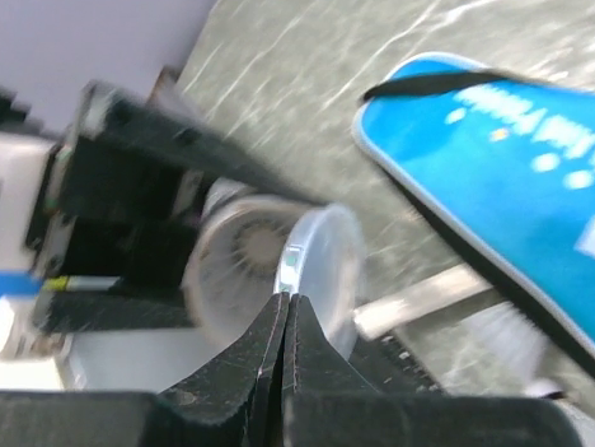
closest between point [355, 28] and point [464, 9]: point [464, 9]
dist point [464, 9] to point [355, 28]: 12.7 centimetres
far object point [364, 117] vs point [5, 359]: point [5, 359]
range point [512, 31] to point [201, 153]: 31.6 centimetres
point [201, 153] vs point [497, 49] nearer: point [201, 153]
